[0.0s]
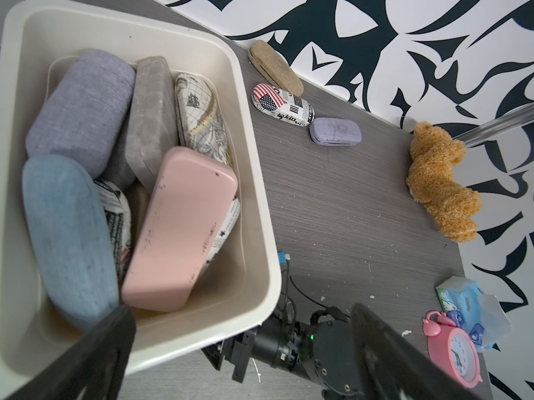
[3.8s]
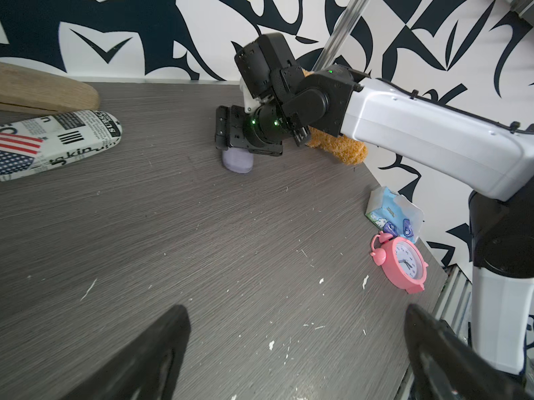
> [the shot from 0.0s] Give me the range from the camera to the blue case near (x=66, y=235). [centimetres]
14.7
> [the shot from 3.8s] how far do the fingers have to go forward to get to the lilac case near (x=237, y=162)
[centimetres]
35.7
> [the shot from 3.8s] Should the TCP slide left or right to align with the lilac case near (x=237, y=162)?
left
